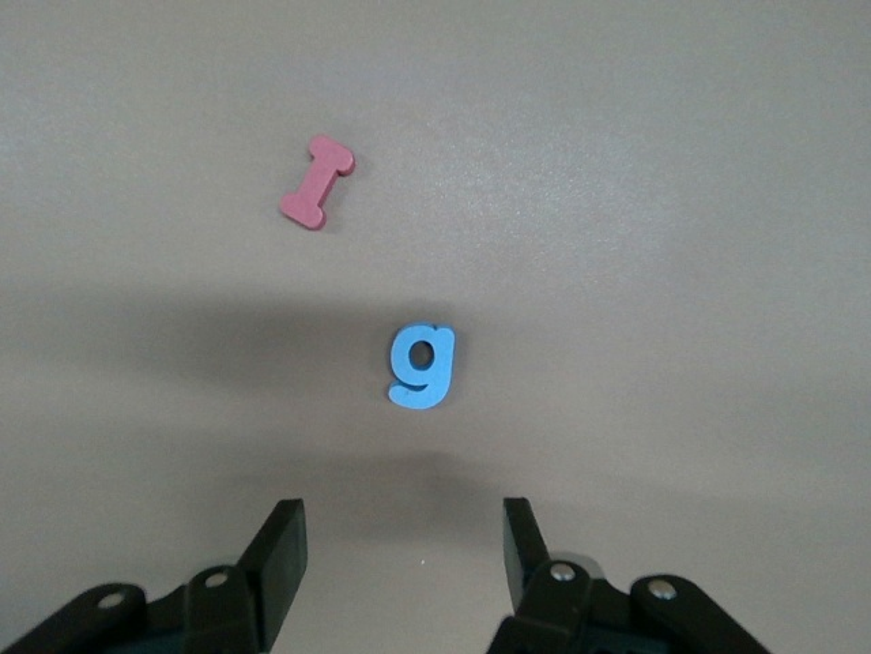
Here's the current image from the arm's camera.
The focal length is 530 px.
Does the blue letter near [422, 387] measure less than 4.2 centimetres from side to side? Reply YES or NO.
YES

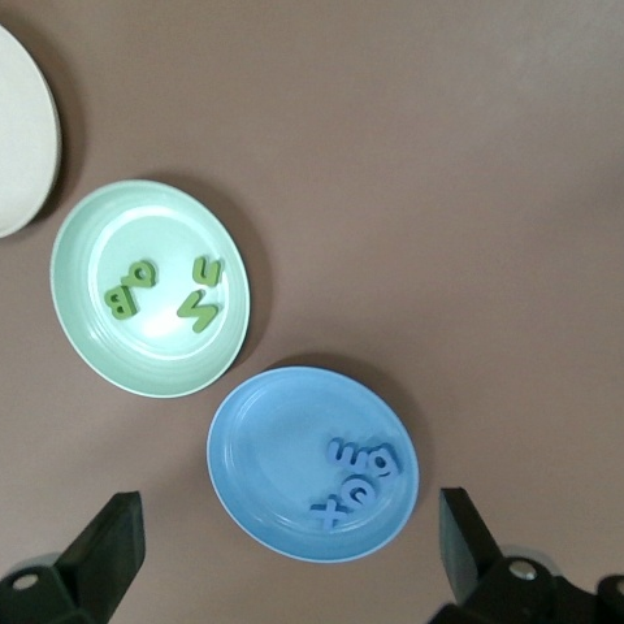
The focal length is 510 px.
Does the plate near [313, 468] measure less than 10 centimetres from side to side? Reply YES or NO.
NO

